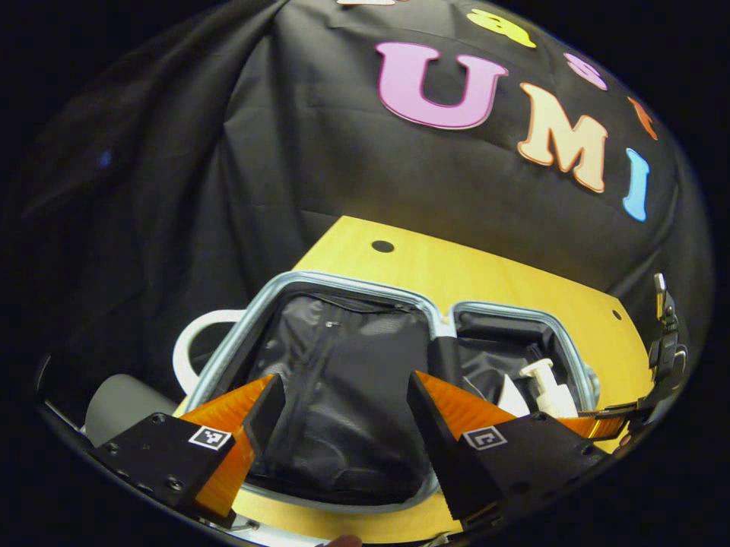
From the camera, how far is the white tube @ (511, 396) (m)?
0.228 meters
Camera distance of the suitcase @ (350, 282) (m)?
0.321 meters
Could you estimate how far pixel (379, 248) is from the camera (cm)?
55.9 centimeters
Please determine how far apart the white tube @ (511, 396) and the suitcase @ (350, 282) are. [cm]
27.7 centimeters
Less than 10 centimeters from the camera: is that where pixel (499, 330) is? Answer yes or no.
no
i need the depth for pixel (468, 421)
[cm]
8.1 centimeters
